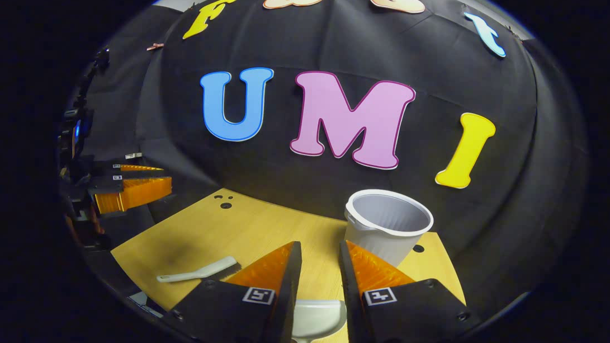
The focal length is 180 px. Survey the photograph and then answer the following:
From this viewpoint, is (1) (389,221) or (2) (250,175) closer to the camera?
(1) (389,221)

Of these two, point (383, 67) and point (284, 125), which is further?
point (284, 125)

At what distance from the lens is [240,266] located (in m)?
0.423

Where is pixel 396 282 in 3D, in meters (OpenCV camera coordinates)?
(0.052, 0.076, 0.076)

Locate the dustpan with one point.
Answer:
(318,319)

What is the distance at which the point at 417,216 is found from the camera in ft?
1.294

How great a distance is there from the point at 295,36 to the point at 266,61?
0.142 m

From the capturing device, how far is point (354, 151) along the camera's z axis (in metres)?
0.543

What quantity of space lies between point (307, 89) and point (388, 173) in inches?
15.83

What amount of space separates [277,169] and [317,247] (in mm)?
353

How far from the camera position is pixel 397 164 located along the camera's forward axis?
1.692ft

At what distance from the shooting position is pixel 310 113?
1.747ft

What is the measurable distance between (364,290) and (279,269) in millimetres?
58

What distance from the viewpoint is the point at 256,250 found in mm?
500

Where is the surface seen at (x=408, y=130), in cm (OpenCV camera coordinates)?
(30.9, -14.0, 45.7)

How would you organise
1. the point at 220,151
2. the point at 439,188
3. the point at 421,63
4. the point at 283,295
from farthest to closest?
1. the point at 220,151
2. the point at 439,188
3. the point at 421,63
4. the point at 283,295

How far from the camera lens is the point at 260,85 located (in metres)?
0.534

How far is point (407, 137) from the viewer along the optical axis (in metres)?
0.468
